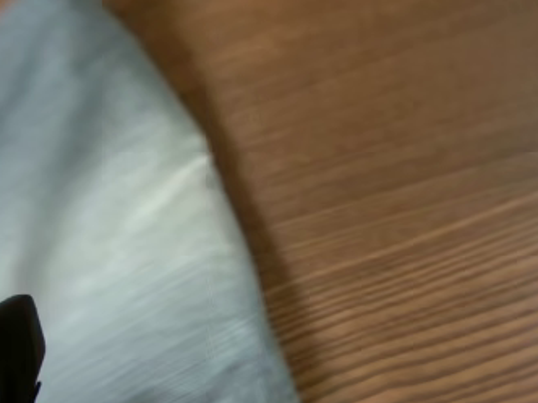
<question>Test item: indicate whether the denim located at (34, 214) is located left or right of the gripper. Tell me briefly.</question>
<answer>Left for the denim located at (34, 214).</answer>
<question>What advance is still needed to bring the fingertips level with the denim located at (34, 214)? Round it. Tell me briefly.</question>
<answer>Still 15 cm.</answer>
